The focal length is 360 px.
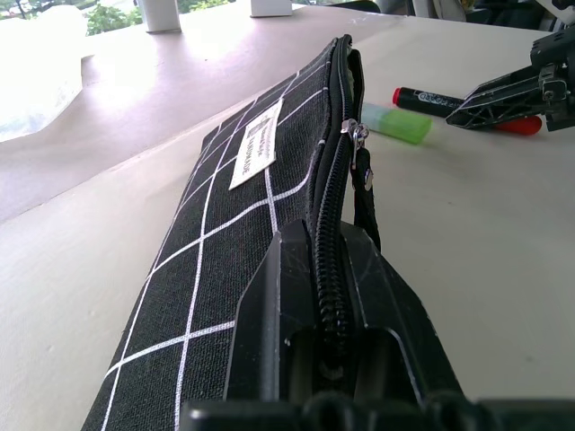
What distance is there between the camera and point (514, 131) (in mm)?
275

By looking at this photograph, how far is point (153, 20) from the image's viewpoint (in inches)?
20.52

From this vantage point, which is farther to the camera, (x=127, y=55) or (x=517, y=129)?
(x=127, y=55)

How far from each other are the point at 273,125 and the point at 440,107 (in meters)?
0.193

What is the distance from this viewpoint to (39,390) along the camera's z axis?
0.132 m

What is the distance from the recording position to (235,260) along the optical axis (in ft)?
0.386

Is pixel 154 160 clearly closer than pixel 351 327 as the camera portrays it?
No

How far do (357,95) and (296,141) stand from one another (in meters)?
0.034

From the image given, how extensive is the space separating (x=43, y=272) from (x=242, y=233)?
0.122 m

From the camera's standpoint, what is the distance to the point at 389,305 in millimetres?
62

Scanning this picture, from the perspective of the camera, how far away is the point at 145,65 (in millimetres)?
427

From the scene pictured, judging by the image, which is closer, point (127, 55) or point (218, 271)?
point (218, 271)

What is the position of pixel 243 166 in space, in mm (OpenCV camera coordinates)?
(-19, -22, 157)

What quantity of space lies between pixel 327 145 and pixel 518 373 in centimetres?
11.6

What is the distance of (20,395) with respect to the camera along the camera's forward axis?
131mm

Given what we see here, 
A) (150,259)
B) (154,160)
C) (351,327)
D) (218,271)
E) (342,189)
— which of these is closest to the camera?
(351,327)

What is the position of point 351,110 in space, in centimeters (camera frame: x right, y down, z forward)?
(2.3, -3.7, 12.5)

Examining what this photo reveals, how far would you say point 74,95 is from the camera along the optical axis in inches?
12.78

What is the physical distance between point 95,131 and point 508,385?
324mm

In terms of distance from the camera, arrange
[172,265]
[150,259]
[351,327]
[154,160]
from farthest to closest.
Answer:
[154,160] → [150,259] → [172,265] → [351,327]

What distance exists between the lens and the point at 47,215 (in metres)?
0.212

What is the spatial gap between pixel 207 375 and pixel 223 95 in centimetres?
30.0

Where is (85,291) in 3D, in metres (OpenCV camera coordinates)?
(-0.096, 0.036, 0.167)
